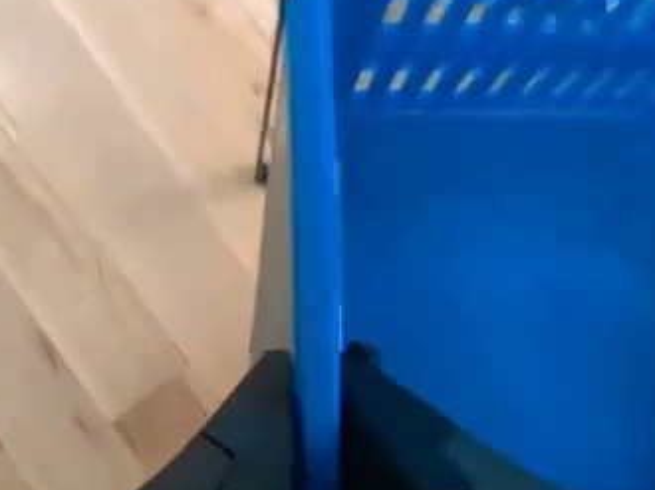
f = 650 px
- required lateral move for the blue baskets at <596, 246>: Right
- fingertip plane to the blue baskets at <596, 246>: 4.9 centimeters
